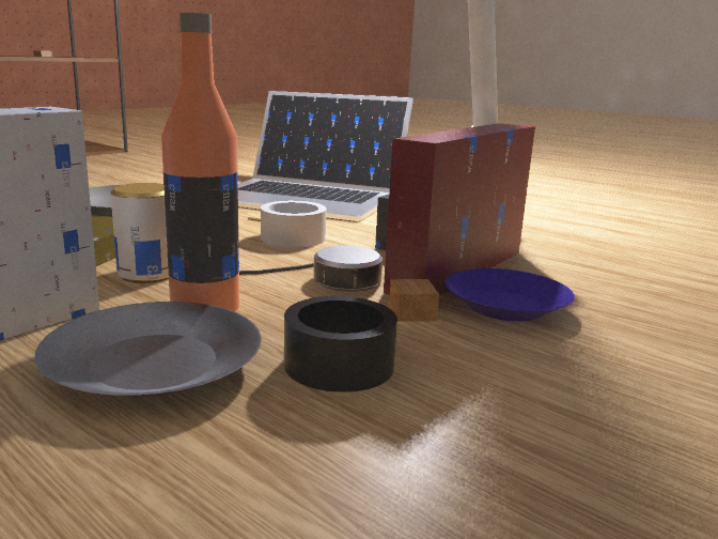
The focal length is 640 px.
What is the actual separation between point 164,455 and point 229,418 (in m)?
0.062

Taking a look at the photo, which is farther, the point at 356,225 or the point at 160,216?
the point at 356,225

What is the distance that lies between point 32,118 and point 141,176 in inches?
33.82

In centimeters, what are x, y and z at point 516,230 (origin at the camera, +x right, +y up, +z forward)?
(22.3, 5.5, 92.4)

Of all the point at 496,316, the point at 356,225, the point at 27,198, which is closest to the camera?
the point at 27,198

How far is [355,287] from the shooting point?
76.1cm

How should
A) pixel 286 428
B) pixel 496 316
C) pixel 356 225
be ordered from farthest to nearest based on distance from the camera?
pixel 356 225
pixel 496 316
pixel 286 428

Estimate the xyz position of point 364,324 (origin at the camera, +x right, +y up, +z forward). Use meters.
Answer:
(0.005, -0.052, 0.602)

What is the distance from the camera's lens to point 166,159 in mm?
626

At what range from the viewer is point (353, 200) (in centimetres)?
119.6

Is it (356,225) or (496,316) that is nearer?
(496,316)

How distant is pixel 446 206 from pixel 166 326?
33.3 cm

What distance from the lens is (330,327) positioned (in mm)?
610

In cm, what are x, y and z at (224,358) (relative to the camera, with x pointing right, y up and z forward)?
(-11.9, -7.9, 56.4)

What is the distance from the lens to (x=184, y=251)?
0.644 m

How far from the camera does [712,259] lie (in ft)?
3.170

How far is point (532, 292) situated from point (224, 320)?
1.202ft

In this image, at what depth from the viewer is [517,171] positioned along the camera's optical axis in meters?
0.880

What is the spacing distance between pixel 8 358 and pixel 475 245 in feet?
1.784

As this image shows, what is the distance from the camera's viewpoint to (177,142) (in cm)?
61.0

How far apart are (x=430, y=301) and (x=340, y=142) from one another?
0.713m

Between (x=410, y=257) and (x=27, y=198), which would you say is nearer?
(x=27, y=198)

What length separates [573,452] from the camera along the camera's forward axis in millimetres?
471
